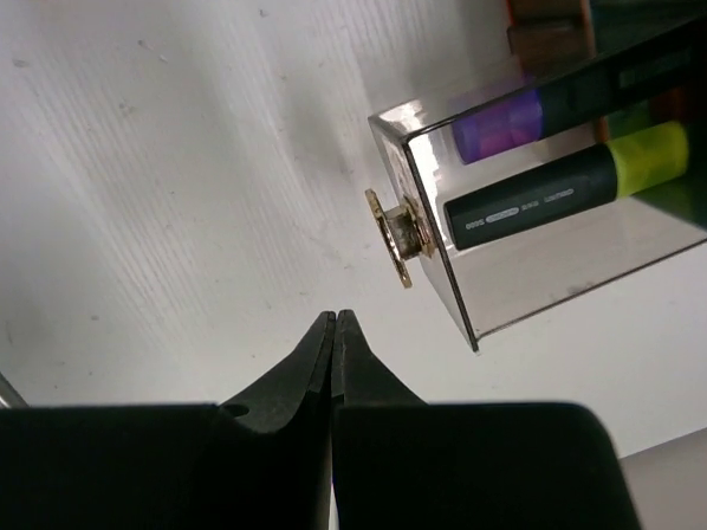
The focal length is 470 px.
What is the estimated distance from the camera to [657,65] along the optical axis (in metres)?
0.17

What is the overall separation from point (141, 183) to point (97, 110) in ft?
0.14

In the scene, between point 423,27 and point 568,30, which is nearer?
point 568,30

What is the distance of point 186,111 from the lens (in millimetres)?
251

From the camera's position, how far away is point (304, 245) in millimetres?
294

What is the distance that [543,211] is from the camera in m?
0.20

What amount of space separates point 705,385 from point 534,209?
33.6 centimetres

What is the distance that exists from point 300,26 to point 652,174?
182 mm

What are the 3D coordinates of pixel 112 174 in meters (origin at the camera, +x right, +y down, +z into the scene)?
(-0.134, -0.051, 0.259)

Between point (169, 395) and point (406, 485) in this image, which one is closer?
point (406, 485)

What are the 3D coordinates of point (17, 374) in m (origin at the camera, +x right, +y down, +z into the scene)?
(-0.221, 0.072, 0.304)

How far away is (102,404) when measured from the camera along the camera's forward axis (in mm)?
323

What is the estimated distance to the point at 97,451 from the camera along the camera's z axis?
3.2cm

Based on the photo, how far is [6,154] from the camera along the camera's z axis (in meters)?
0.25

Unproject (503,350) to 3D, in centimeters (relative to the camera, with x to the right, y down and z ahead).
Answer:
(11.3, 6.5, 35.4)

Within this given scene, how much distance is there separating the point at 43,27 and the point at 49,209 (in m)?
0.10

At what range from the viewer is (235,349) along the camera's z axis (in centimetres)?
32.0

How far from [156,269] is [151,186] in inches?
2.06

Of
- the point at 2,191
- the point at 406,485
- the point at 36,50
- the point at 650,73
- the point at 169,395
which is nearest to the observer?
the point at 406,485

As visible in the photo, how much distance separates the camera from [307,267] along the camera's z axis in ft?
0.99

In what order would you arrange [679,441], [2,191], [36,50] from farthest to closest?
[679,441] > [2,191] > [36,50]

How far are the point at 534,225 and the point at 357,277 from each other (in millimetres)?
134

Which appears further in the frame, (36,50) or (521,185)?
(36,50)
